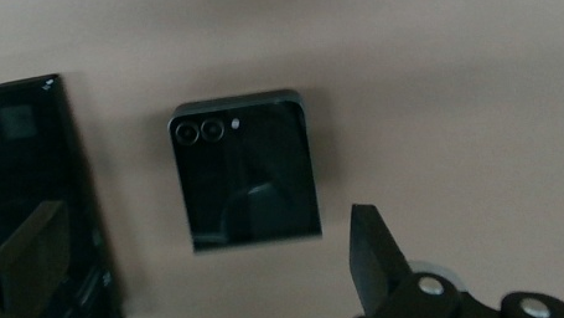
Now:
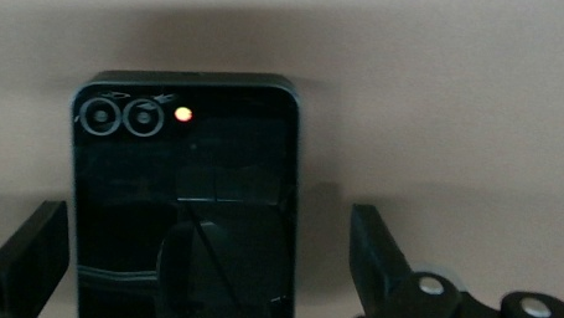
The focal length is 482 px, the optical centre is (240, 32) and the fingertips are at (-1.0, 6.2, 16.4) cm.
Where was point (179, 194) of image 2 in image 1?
[240, 172]
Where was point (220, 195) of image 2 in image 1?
[263, 170]
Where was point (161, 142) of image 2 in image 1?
[224, 144]
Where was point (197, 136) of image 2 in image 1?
[245, 136]
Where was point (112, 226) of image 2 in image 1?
[207, 192]
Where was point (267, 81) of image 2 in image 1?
[282, 94]
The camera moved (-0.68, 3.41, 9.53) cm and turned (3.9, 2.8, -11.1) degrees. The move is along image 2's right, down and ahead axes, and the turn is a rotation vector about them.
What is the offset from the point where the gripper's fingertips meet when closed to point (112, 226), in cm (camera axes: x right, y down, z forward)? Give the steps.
Match in image 1: (207, 192)
Lens distortion: small
Without the rotation = (207, 192) rotated by (-3.9, -2.8, 11.1) degrees = (148, 218)
Disparity in x = 148 − 112 = 36 px
Pixels from centre = 148 − 240 = -92 px
Depth = (focal length × move right − pixels from centre × move ahead) / disparity = (482 × (-0.68) − (-92) × 9.53) / 36 = (-327.76 − (-876.76)) / 36 = 549 / 36 = 15.2 cm
Right of the camera = (x − centre x) × depth / focal length = (112 − 240) × 15.2 / 482 = -4.0 cm
Down from the camera = (y − centre y) × depth / focal length = (226 − 32) × 15.2 / 482 = 6.1 cm
From the fingertips = (right, down, depth) − fingertips = (-4.0, 6.1, 15.2) − (-1.0, 6.2, 16.4) = (-3.0, -0.1, -1.2) cm
Between the fingers? maybe
